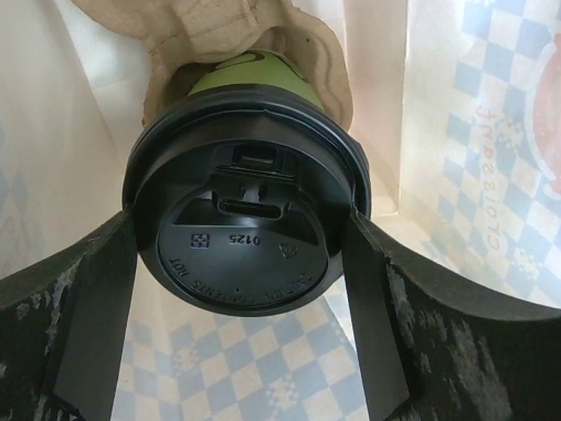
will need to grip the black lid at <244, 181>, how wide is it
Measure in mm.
about 71 millimeters
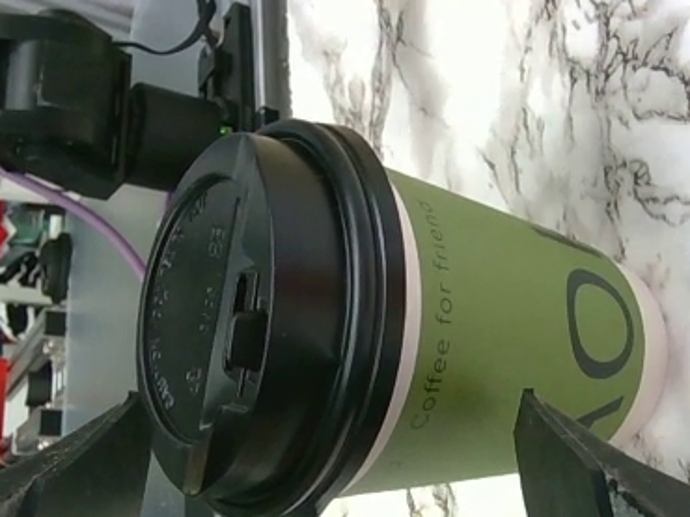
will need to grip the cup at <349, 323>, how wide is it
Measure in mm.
about 74 millimeters
